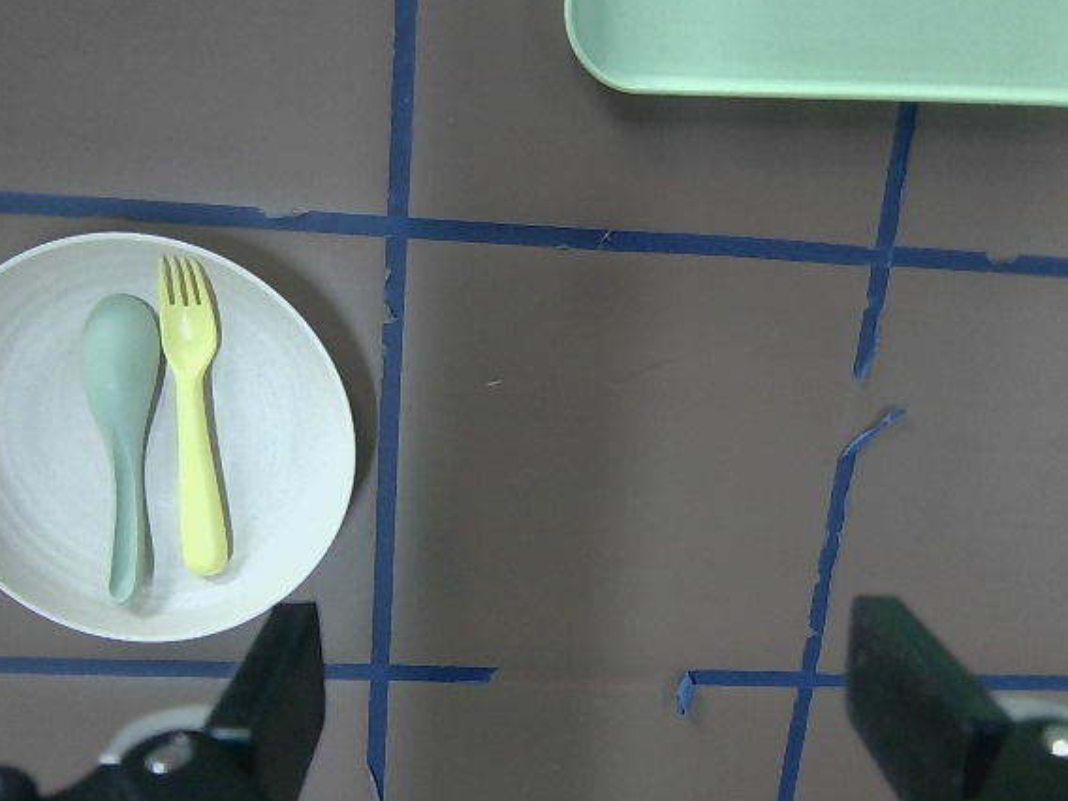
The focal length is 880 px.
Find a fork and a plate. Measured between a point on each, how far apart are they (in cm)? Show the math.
Fork: pixel (185, 290), depth ≈ 40.6 cm
Plate: pixel (12, 457), depth ≈ 42.5 cm
Difference in the image plane ≈ 12.0 cm
Depth difference = 42.5 − 40.6 = 1.9 cm
Straight-line distance = √(difference in the image plane² + depth difference²) = √(12.0² + 1.9²) = 12.1 cm
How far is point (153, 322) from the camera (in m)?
0.418
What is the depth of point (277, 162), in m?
0.403
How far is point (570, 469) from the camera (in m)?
0.450
